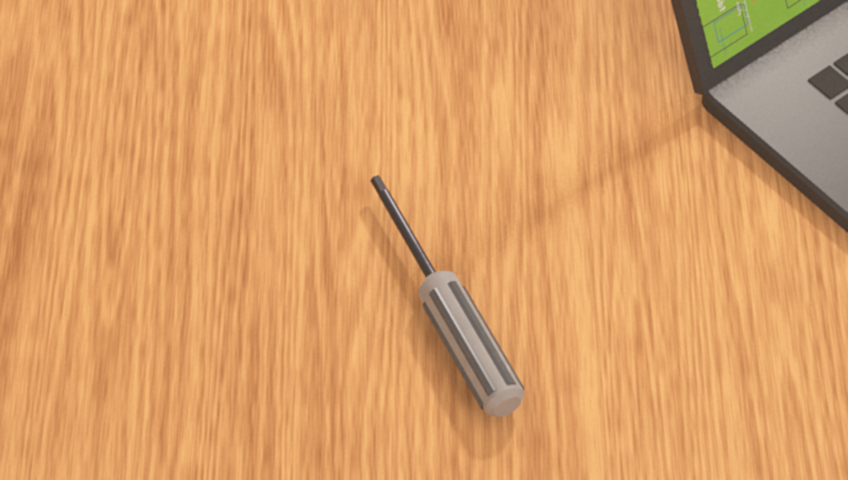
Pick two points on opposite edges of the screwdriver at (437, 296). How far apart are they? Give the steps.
Actual size ≈ 2.0 cm
Endpoints: (423, 305), (460, 283)
Apparent size = √((460 − 423)² + (305 − 283)²) = 43 px
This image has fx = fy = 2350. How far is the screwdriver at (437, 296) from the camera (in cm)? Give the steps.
Depth = focal length × actual size / apparent size = 2350 × 2.0 / 43 = 109.3 cm
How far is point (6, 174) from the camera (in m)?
1.139
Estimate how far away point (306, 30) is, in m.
1.209
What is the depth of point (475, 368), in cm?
106.4
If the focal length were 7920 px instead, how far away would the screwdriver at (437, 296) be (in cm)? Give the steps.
Depth = focal length × actual size / apparent size = 7920 × 2.0 / 43 = 368.4 cm
